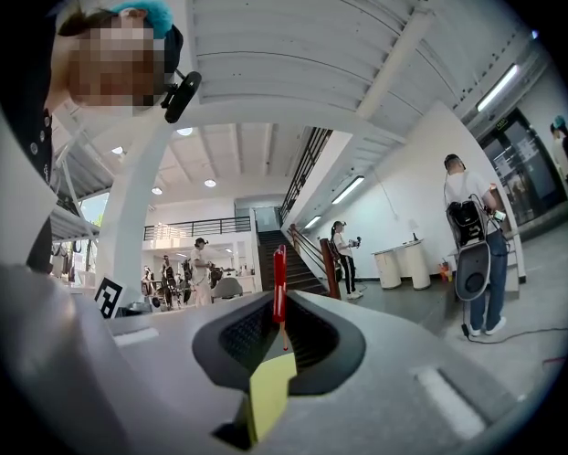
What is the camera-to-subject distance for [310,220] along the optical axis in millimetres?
4896

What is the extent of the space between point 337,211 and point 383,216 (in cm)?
169.5

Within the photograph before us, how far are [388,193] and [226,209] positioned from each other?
6.56 meters

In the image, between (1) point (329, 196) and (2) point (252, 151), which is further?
(2) point (252, 151)

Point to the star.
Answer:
(279, 283)

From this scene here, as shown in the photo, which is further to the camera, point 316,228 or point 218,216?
point 218,216

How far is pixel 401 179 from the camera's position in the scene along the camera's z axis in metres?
2.01

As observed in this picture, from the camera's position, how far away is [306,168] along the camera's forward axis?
3.67m

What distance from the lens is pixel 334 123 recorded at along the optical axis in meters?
1.37

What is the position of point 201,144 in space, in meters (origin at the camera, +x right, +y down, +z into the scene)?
(-3.368, -3.338, 4.583)

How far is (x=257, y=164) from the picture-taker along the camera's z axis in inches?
260.04

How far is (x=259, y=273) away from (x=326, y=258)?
1334 millimetres

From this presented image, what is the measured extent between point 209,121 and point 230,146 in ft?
16.46

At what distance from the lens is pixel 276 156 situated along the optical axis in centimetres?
621.7

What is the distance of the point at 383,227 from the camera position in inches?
103.12

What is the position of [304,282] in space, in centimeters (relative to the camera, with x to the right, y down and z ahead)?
(46.3, 125.7, 298.8)

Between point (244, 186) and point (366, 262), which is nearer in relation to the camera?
point (366, 262)

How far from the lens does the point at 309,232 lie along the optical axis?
17.488ft
